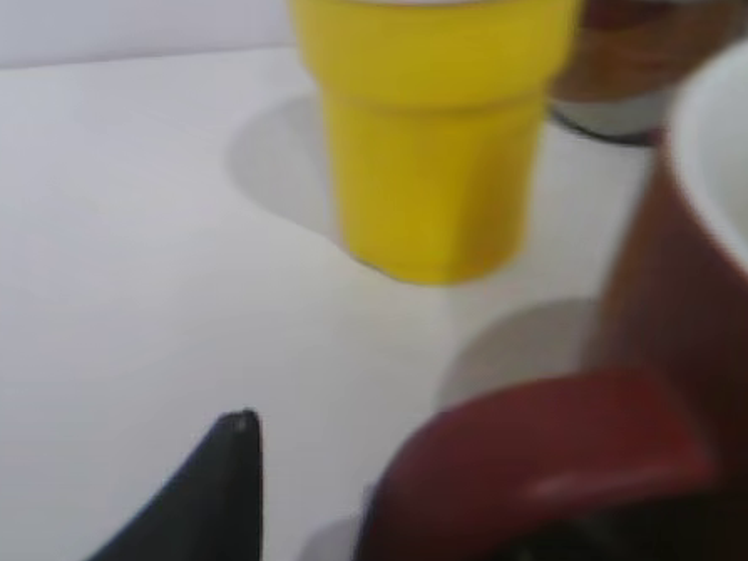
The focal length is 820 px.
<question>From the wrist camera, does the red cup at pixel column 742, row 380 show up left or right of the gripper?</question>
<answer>Right</answer>
